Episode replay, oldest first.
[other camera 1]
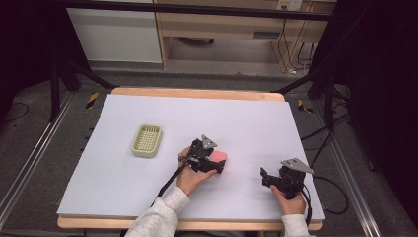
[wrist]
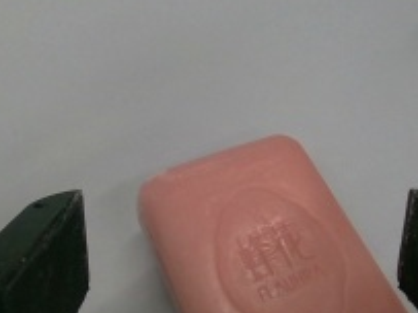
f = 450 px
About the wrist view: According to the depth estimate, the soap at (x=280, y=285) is 0.11 m from the camera.
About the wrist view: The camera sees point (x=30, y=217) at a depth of 0.08 m.
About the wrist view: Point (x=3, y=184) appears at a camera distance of 0.15 m.
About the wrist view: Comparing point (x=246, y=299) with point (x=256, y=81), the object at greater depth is point (x=256, y=81).
